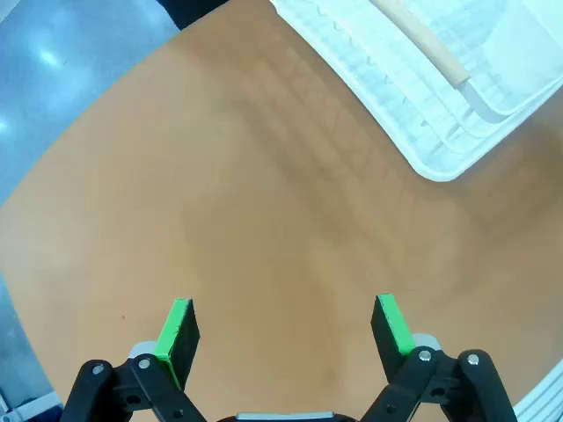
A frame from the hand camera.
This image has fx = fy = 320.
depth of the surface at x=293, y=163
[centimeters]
30.3
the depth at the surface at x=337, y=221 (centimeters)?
29.2
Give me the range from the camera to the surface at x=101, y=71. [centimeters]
136.5
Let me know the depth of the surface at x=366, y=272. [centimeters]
28.3
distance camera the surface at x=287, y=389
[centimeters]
27.9
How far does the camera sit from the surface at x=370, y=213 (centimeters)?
28.9
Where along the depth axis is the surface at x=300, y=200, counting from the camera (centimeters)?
29.8
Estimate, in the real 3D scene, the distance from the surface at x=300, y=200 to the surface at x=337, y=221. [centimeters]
4.0
